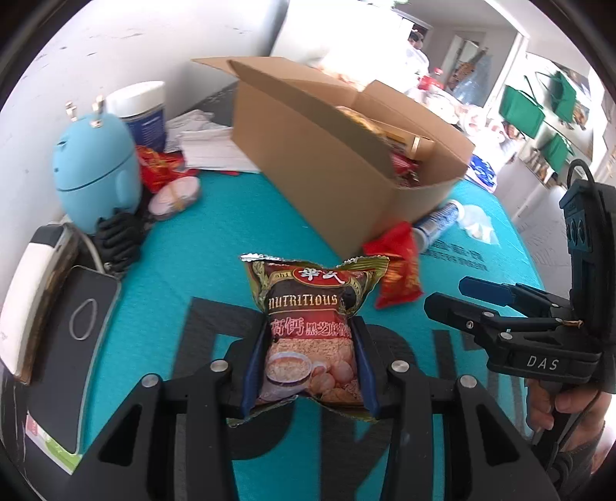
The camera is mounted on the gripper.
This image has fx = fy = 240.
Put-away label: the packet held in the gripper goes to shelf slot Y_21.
[request] What's the distance from my viewpoint to the cereal sachet @ (312,328)?
[reply] The cereal sachet @ (312,328) lies at roughly 3.6 in from the camera.
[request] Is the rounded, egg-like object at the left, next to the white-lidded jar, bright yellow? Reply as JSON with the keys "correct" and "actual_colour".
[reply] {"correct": false, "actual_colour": "light blue"}
[request] what is distance of the point at (126,182) to the camera
[reply] From where the picture was taken, the point at (126,182) is about 5.6 in away.
[request] Depth reading at the point at (121,175)?
[reply] The distance from the camera to the point at (121,175) is 5.2 in.
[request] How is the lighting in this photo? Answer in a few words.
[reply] Bright, with a light background
[request] I'm trying to figure out if the point at (354,138) or the point at (246,370) is closer to the camera. Which?
[reply] When the point at (354,138) and the point at (246,370) are compared by distance to the camera, the closer is the point at (246,370).
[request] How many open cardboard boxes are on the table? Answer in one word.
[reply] One
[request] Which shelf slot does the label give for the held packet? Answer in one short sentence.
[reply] The held packet goes to shelf slot Y_21.
